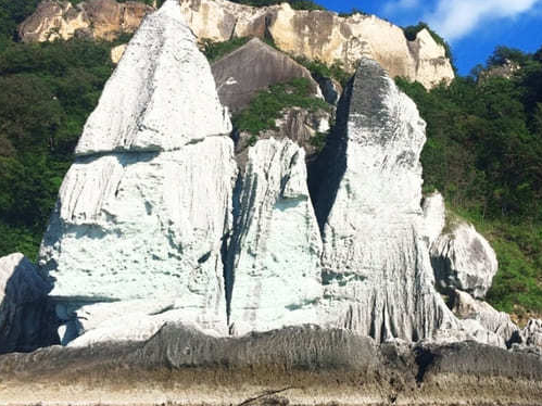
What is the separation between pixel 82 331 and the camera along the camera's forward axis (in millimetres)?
14508

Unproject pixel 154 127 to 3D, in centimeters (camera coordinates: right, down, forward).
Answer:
(-252, -164, 1521)

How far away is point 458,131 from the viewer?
2772 cm

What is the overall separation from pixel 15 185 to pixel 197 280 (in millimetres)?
11836

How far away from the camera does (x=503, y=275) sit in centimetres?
2053

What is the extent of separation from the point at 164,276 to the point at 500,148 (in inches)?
624

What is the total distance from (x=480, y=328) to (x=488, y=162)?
37.4 ft

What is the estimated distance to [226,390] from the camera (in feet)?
41.2

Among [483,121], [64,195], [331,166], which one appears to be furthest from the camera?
[483,121]

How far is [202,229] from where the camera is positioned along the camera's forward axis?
15.6 m

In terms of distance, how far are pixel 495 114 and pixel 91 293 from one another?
21.8m

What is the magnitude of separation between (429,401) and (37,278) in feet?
30.7

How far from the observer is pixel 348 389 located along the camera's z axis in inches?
501

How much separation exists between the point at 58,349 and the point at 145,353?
1737 mm

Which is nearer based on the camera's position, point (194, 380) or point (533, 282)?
point (194, 380)

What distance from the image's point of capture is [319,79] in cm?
3386

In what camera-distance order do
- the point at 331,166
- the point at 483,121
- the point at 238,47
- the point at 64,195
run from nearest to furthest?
1. the point at 64,195
2. the point at 331,166
3. the point at 483,121
4. the point at 238,47

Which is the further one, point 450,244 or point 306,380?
point 450,244

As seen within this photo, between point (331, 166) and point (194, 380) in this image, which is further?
point (331, 166)

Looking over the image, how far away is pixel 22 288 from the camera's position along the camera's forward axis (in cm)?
1583

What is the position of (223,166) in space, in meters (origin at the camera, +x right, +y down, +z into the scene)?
(-1.13, -0.86, 16.58)

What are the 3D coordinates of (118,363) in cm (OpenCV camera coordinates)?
(-271, 285, 1252)

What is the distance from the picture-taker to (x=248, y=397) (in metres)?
12.5
